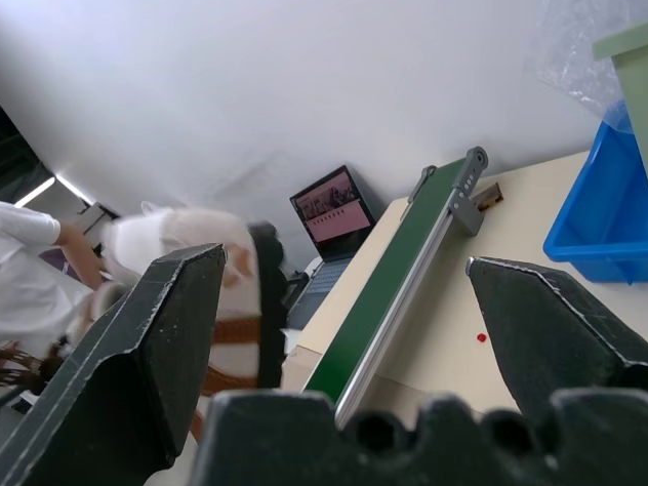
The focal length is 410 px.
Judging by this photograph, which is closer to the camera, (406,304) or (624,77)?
(624,77)

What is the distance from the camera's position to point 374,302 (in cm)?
54.5

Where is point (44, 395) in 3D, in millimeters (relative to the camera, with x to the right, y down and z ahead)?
(-38, 21, 55)

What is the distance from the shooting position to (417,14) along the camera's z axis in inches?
22.43

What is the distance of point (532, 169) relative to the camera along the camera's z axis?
615 millimetres

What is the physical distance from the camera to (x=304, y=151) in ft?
3.338

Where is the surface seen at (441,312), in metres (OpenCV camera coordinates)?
(0.157, 0.093, 0.544)

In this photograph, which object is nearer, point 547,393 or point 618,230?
point 547,393

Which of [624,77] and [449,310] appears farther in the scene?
[449,310]

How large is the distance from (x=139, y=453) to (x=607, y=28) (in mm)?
530

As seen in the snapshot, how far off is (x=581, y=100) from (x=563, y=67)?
0.148ft

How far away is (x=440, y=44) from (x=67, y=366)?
638 millimetres

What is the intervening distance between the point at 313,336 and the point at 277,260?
0.621 meters

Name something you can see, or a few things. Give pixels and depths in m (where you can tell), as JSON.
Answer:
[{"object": "shoe", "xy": [269, 314], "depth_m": 0.158}, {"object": "person", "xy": [26, 274]}]

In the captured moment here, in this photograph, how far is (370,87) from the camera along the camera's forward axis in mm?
731

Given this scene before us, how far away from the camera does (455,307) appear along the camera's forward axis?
0.531 m

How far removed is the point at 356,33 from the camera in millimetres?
663

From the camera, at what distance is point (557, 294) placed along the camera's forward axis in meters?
0.072
